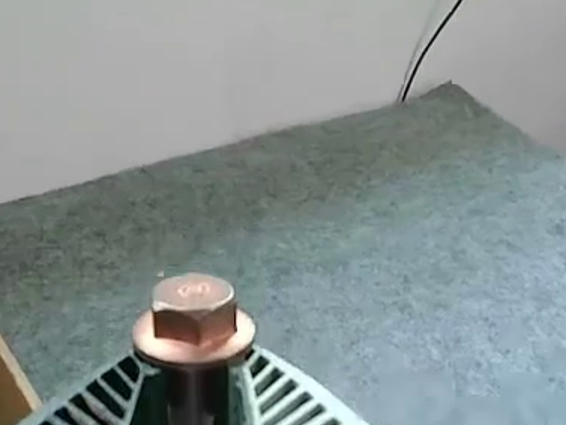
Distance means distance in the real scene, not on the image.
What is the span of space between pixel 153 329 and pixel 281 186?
394mm

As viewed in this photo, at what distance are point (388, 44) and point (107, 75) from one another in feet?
0.831

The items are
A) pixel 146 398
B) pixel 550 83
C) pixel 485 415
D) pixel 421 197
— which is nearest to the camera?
pixel 146 398

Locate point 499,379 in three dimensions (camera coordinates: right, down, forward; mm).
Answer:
(122, 95, 401)

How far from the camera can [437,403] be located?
14.79 inches

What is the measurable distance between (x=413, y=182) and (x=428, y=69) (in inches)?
5.93

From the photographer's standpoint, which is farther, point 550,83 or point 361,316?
point 550,83

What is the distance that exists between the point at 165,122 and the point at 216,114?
45 millimetres

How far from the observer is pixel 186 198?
0.464 m

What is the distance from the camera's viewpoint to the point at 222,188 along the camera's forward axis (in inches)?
19.04

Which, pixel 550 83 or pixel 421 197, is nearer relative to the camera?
pixel 421 197

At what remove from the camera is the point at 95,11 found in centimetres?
43.8

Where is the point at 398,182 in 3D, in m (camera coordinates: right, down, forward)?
(0.088, -0.023, 0.539)

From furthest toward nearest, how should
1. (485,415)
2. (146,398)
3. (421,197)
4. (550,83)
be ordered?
1. (550,83)
2. (421,197)
3. (485,415)
4. (146,398)

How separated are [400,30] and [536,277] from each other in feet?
0.787

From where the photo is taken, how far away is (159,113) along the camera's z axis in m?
0.510

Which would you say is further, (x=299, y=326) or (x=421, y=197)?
(x=421, y=197)

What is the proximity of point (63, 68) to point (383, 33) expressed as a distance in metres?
0.276

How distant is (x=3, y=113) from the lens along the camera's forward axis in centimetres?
44.0

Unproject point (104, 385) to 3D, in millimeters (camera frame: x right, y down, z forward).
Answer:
(-27, 26, 101)

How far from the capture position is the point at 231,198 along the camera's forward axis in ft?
1.563

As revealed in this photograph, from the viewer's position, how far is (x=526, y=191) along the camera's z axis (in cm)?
56.8

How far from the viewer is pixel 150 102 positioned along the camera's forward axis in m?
0.500
